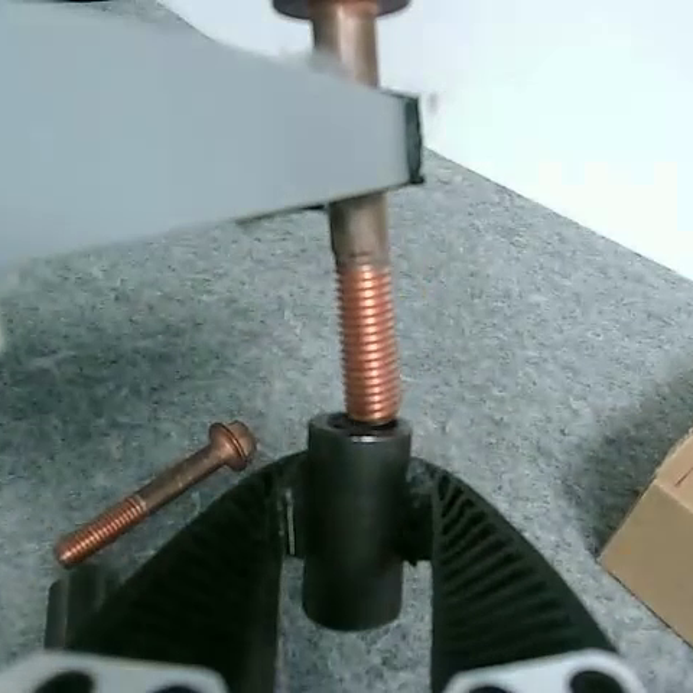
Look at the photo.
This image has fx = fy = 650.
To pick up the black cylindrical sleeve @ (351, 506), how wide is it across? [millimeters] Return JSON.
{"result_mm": 17}
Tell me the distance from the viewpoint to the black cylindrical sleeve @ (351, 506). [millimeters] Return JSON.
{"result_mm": 111}
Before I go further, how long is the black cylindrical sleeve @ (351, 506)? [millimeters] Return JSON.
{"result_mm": 36}
